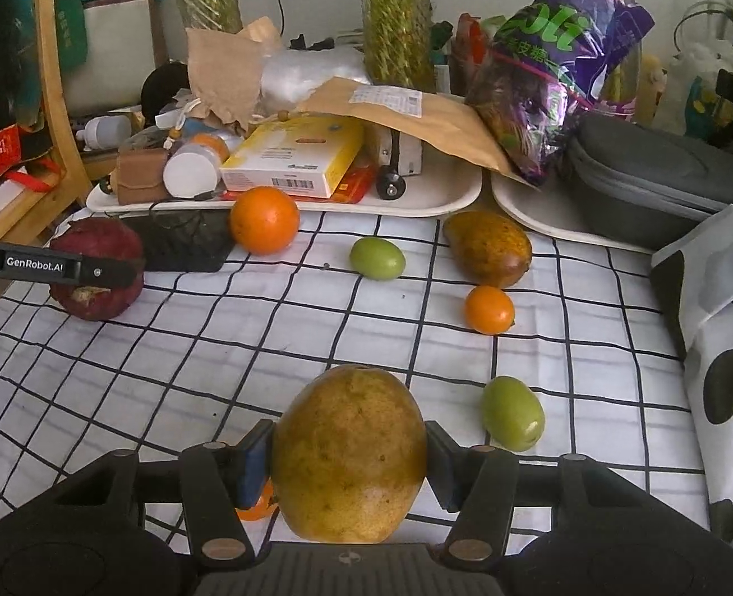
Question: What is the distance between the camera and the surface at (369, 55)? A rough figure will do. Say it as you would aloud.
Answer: Forty centimetres.

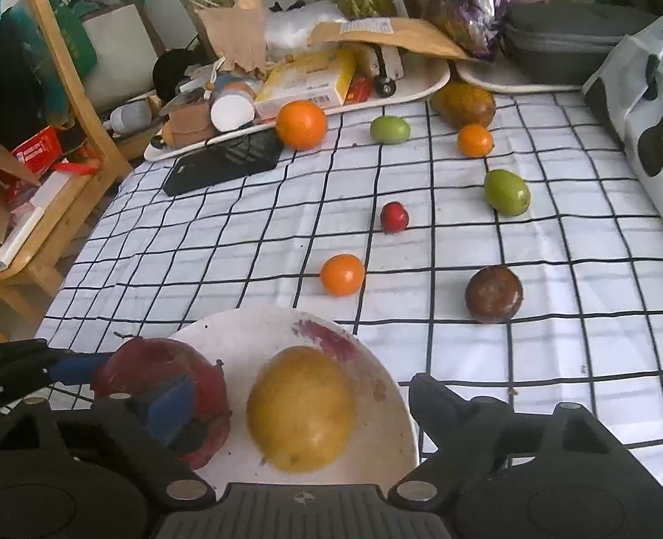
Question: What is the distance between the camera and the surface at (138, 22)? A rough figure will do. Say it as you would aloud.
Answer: Eighty-one centimetres.

